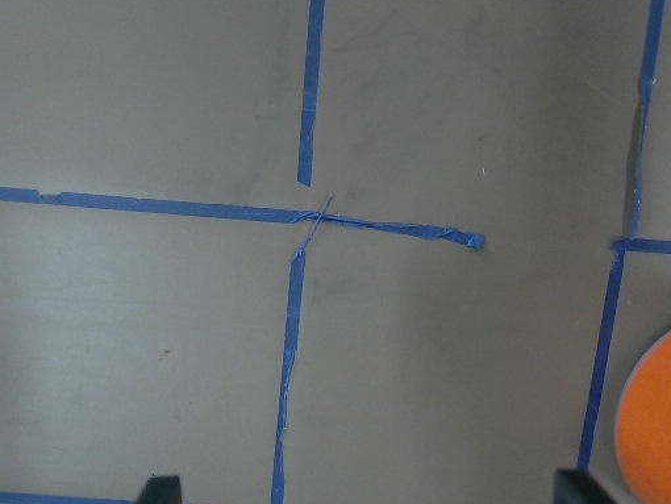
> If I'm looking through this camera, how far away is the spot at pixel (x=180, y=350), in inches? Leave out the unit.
17.8
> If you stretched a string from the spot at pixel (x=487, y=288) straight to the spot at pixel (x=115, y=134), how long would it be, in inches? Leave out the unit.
11.5
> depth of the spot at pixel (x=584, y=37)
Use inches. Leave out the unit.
17.2
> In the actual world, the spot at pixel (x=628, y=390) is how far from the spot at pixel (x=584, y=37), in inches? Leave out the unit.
10.1
